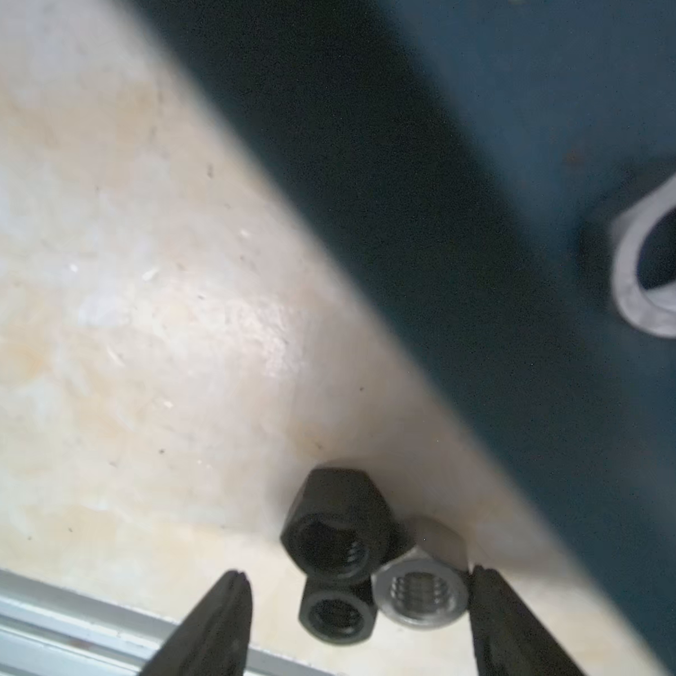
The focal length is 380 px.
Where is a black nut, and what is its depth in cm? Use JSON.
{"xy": [336, 531], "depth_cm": 9.6}
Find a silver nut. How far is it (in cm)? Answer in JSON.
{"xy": [419, 585], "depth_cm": 10.0}
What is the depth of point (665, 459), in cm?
8.7
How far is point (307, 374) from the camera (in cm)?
8.9
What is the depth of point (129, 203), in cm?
7.8
